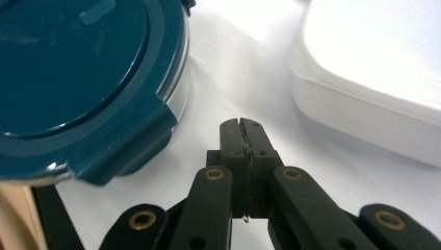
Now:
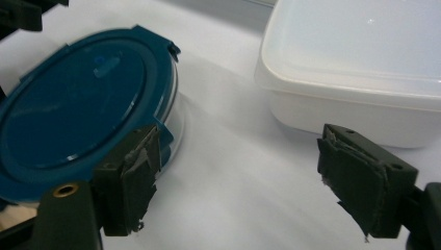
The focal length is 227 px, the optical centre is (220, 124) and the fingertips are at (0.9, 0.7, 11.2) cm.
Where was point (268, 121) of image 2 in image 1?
[286, 106]
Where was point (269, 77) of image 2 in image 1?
[306, 62]
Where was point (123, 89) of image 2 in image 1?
[119, 45]
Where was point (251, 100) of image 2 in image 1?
[270, 77]
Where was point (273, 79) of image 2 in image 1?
[311, 66]
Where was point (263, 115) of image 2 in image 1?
[281, 97]
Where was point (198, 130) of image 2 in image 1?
[203, 103]
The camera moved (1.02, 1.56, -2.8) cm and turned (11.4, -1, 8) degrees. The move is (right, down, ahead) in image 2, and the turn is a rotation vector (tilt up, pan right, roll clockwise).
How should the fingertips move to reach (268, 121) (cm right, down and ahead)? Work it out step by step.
In image 1: (286, 106)
Lens distortion: small
With the camera's turn undone = (286, 106) rotated by (-11.4, 1, -8) degrees = (290, 142)
Shift in x = 290 - 268 = 22 px
Pixels from centre = 290 - 220 = 70 px
Depth = (focal length × move right - pixels from centre × move ahead) / shift = (227 × 1.02 - 70 × (-2.8)) / 22 = (231.54 - (-196)) / 22 = 427.54 / 22 = 19.4 cm
Right of the camera = (x - centre x) × depth / focal length = (268 - 220) × 19.4 / 227 = 4.1 cm
Down from the camera = (y - centre y) × depth / focal length = (121 - 124) × 19.4 / 227 = -0.3 cm
From the fingertips = (right, down, depth) - fingertips = (4.1, -0.3, 19.4) - (0.9, 0.7, 11.2) = (3.2, -1.0, 8.2) cm
Is that point where the fingertips would close? no
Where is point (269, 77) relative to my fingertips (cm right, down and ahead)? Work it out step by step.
In image 1: (306, 62)
Lens distortion: small
With the camera's turn undone = (306, 62) rotated by (-11.4, 1, -8) degrees = (301, 97)
Shift in x = 301 - 269 = 32 px
Pixels from centre = 301 - 220 = 81 px
Depth = (focal length × move right - pixels from centre × move ahead) / shift = (227 × 1.02 - 81 × (-2.8)) / 32 = (231.54 - (-226.8)) / 32 = 458.34 / 32 = 14.3 cm
Right of the camera = (x - centre x) × depth / focal length = (269 - 220) × 14.3 / 227 = 3.1 cm
Down from the camera = (y - centre y) × depth / focal length = (77 - 124) × 14.3 / 227 = -3.0 cm
From the fingertips = (right, down, depth) - fingertips = (3.1, -3.0, 14.3) - (0.9, 0.7, 11.2) = (2.2, -3.7, 3.1) cm
Is that point where the fingertips would close? no
